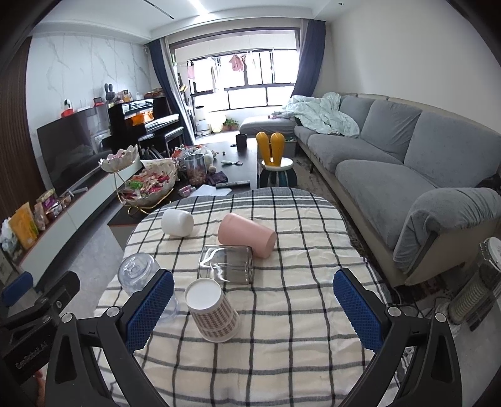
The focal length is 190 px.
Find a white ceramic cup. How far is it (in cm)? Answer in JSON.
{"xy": [177, 221], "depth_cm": 43.8}
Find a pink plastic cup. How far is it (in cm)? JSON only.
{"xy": [247, 235], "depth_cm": 37.1}
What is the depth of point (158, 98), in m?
2.654
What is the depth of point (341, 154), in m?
1.167
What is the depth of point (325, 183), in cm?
169.7
